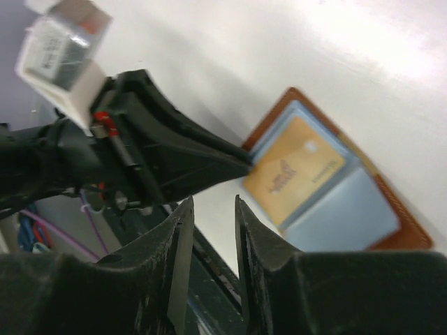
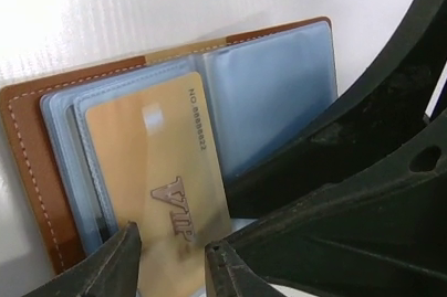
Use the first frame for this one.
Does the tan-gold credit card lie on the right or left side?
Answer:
Right
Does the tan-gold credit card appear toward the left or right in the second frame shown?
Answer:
Left
